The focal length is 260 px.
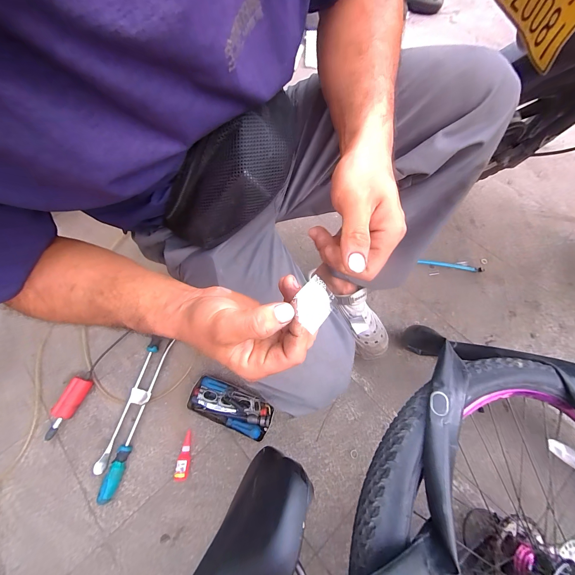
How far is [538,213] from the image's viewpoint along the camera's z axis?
0.91m

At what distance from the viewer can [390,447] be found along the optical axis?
0.39 metres

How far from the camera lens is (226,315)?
0.688 feet

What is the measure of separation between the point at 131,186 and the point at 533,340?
3.169 ft

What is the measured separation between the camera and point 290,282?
239 millimetres

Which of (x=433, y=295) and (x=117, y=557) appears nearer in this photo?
(x=117, y=557)

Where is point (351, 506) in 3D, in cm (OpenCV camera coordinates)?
(13.4, 45.9, 54.9)

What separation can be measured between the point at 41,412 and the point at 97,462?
20.0 centimetres

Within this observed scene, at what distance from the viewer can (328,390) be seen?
1.302ft

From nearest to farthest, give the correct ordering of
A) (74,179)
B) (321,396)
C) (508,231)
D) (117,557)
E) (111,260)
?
(74,179)
(111,260)
(321,396)
(117,557)
(508,231)

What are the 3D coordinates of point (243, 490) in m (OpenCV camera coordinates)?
(-0.061, 0.284, 0.366)

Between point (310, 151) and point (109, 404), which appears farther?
point (109, 404)

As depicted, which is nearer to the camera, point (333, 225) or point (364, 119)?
point (364, 119)

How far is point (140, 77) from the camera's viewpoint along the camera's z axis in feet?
0.61

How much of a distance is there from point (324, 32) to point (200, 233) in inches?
11.54

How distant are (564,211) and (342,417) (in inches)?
41.57

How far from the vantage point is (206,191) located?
335 mm

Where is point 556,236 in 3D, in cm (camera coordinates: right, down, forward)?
(89.4, -17.0, 87.0)

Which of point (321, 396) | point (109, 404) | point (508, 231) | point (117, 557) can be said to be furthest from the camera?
point (508, 231)

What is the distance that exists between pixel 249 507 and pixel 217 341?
10.28 inches

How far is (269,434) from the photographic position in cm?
60.4

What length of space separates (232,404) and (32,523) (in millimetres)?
449

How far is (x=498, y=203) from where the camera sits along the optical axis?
92.8 centimetres
